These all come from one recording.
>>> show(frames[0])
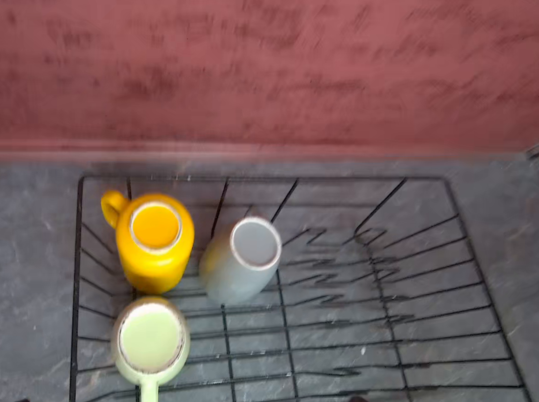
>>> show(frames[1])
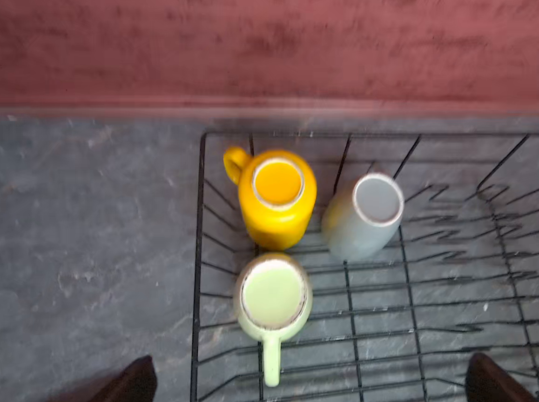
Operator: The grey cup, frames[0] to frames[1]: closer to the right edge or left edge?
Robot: Right edge.
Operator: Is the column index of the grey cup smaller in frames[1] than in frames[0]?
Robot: No.
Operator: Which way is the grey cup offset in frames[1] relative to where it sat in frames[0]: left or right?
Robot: Right.
